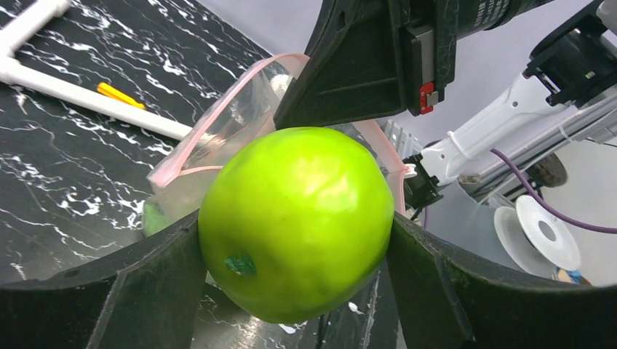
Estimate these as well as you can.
Give me the range from the camera to pixel [472, 36]. [cm] Tell me briefly. The camera is 63.8cm from pixel [472, 36].
Between pixel [472, 36] and pixel [541, 241], what's the distance? [cm] Tell me briefly. roughly 50.0cm
How distant is pixel [70, 256] from pixel [344, 34]? [cm] Tell me briefly. approx 37.6cm
Tell me the distance from the viewpoint to pixel [275, 189]. [cm] Tell me briefly. Around 10.1cm.
Tell me how far into the scene pixel [444, 254] sits, measured from the camera. [cm] Tell me briefly. About 8.8cm.
Can you tell how far pixel [541, 241] is from the camera? [cm] Tell me briefly. About 73.6cm.
distance camera pixel [334, 305]
[cm] Tell me briefly. I'd estimate 11.0cm.
camera to pixel [344, 34] distance pls
[cm] Tell me briefly. About 15.5cm from the camera.
